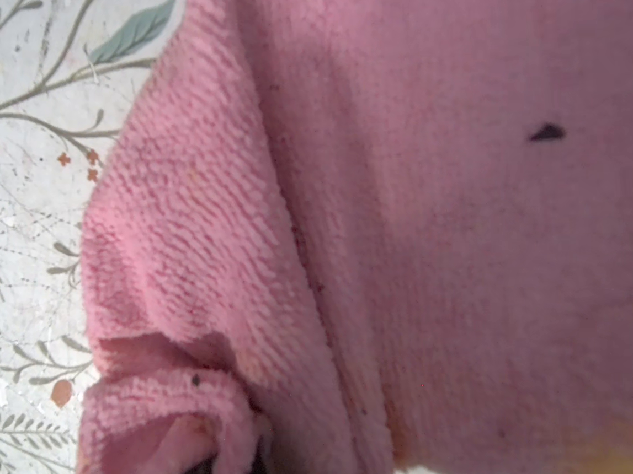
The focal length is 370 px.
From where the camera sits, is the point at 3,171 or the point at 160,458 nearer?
the point at 160,458

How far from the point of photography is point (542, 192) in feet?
0.310

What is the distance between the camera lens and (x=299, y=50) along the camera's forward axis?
3.61 inches

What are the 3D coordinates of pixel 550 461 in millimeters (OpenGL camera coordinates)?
(54, -51, -107)

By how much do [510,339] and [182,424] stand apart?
79 mm

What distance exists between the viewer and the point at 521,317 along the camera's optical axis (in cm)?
10.1

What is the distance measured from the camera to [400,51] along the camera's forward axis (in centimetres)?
8.8

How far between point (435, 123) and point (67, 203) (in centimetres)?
10.3

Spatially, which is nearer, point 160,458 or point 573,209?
point 160,458

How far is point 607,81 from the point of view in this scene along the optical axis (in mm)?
92

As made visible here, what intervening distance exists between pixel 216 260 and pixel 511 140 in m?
0.069

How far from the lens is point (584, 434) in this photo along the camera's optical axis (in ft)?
0.346

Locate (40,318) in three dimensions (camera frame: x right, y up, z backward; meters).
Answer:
(-0.092, -0.026, -0.107)

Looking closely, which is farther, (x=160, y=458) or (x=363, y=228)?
(x=363, y=228)

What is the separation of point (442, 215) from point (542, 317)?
0.105 feet

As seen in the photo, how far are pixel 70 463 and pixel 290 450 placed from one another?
0.089 m

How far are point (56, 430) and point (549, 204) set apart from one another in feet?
0.513

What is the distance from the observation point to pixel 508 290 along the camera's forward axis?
100mm

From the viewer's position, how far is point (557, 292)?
100mm

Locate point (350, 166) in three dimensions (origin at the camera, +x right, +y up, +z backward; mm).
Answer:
(7, 16, -93)

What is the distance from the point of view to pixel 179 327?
0.284 feet
